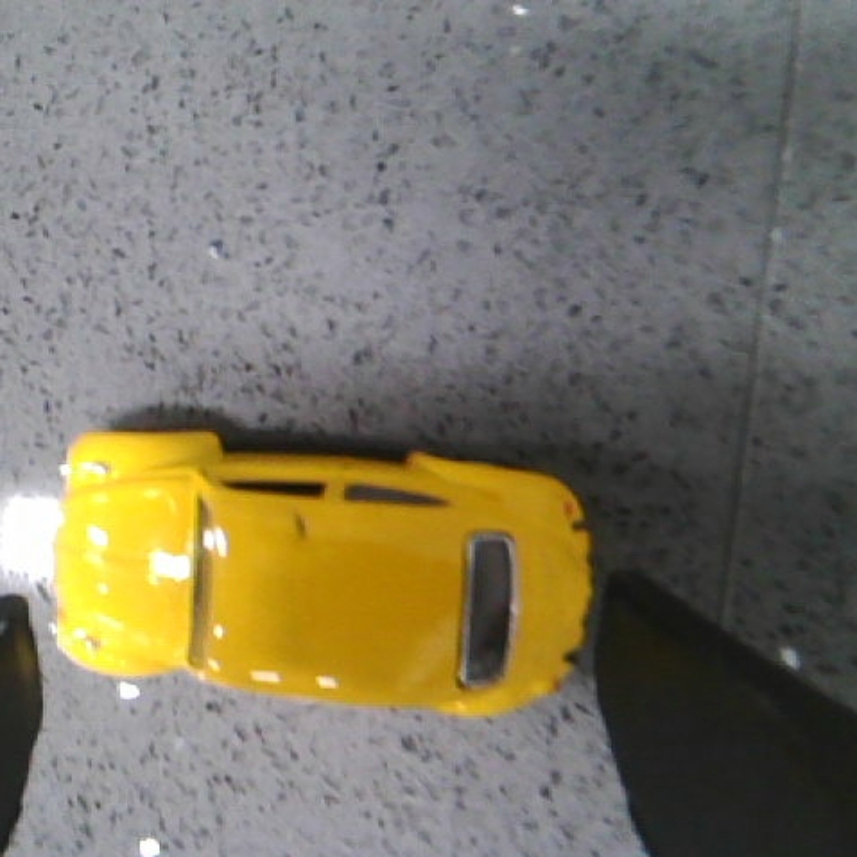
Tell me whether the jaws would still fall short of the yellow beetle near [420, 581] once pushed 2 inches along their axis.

No

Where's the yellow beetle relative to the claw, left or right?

right

